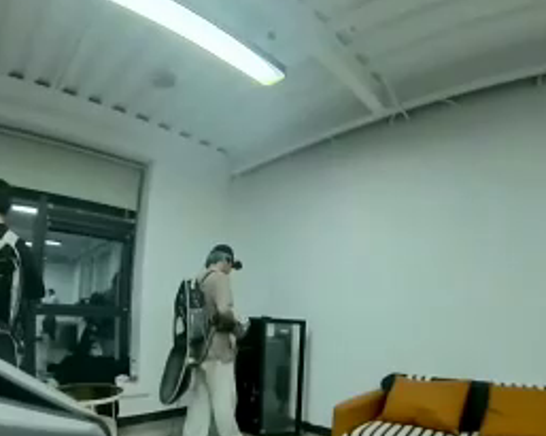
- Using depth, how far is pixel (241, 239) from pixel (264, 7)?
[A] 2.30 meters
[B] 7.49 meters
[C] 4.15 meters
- [A]
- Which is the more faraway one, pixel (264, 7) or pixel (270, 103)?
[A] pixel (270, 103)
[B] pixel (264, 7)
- [A]
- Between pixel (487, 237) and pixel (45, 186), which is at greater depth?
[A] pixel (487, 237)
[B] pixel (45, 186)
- [B]
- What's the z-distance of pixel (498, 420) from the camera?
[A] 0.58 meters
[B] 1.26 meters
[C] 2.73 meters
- [B]
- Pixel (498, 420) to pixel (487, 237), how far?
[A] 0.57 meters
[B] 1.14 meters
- [B]
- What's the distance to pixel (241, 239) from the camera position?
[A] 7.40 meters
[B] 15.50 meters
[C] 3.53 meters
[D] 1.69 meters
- [C]
